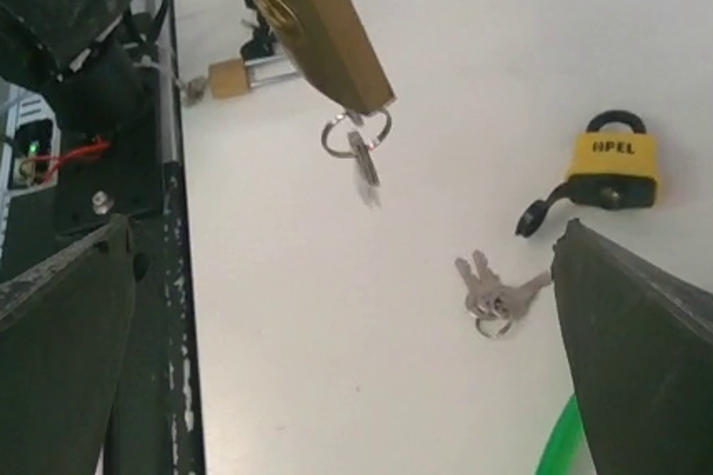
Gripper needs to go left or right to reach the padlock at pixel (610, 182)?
Right, as far as I can tell.
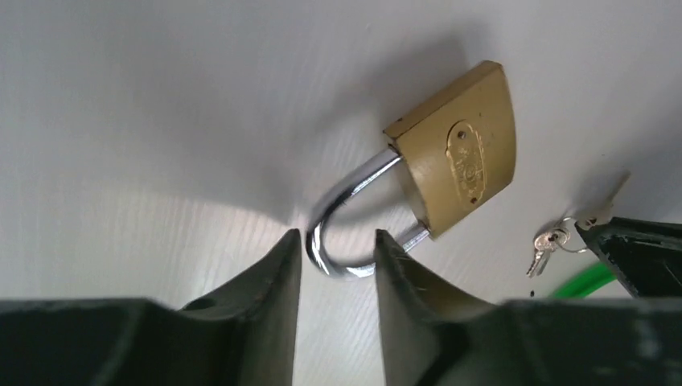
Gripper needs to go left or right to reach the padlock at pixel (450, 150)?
Right, as far as I can tell.
